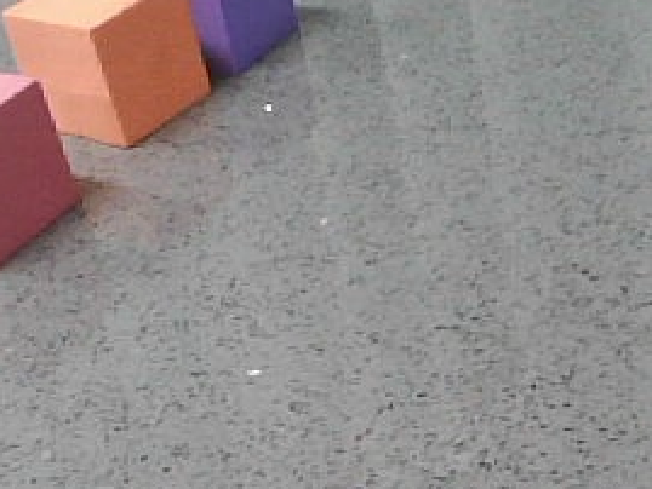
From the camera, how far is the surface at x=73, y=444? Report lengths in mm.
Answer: 389 mm
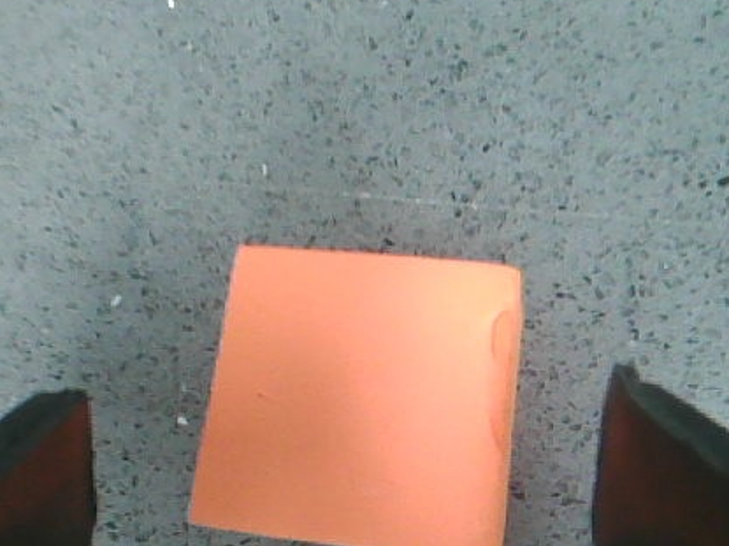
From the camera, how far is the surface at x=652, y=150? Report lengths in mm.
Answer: 239 mm
